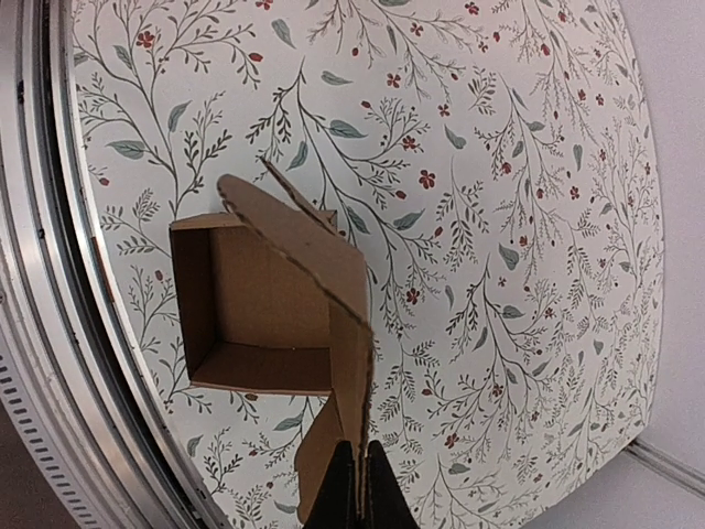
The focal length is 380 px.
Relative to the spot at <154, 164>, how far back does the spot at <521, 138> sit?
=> Approx. 94 millimeters
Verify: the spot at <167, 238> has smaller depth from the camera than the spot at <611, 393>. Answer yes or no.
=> Yes
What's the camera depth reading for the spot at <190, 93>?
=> Approx. 256 millimeters
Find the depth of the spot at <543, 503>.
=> Approx. 459 millimeters
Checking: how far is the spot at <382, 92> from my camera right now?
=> Approx. 301 millimeters
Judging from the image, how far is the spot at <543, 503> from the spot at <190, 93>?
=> Approx. 701 millimeters
